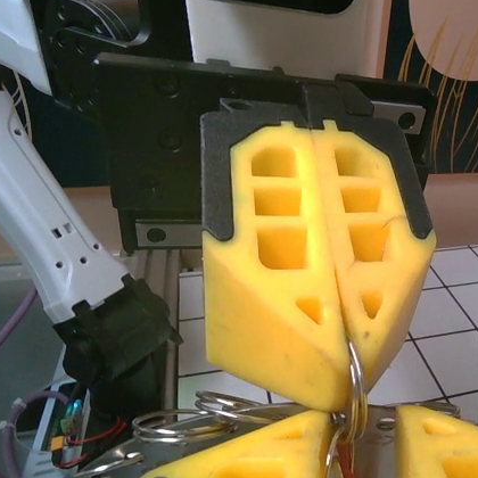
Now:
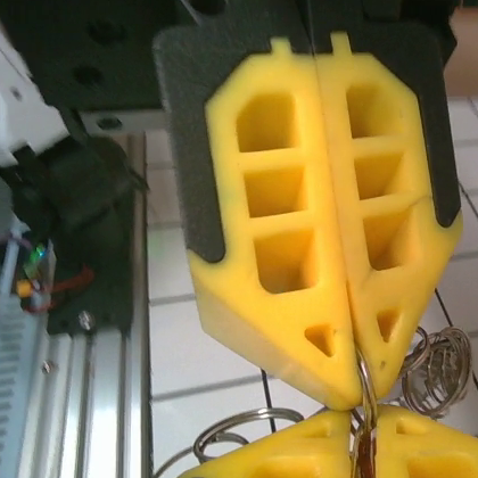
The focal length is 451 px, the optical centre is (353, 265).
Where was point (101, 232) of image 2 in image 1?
[139, 382]
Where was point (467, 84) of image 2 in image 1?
[465, 236]
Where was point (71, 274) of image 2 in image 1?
[104, 427]
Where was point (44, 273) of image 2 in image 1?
[78, 425]
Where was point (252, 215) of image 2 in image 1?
moved
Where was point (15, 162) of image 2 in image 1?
[72, 315]
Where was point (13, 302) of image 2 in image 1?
[44, 458]
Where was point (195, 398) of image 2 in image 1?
out of view
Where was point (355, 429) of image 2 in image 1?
moved
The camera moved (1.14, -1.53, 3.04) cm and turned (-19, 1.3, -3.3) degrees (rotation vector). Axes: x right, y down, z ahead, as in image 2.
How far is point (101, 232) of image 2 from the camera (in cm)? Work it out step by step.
Same point in image 1: (139, 382)
Lens distortion: small
With the camera's turn undone = (139, 382) rotated by (19, -1.3, 3.3) degrees = (130, 218)
Shift in x = 130 − 101 = 29 px
Pixels from centre = 130 − 353 = -223 px
Depth = (focal length × move right − pixels from centre × move ahead) ÷ shift = (451 × 1.14 − (-223) × 3.04) ÷ 29 = (514.14 − (-677.92)) ÷ 29 = 1192.06 ÷ 29 = 41.1 cm
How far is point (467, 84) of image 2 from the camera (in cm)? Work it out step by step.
Same point in image 1: (465, 236)
Lens distortion: small
With the camera's turn undone = (465, 236) rotated by (19, -1.3, 3.3) degrees = (469, 84)
Shift in x = 469 − 467 = 2 px, too small to triangulate
Depth ≈ 79.7 cm
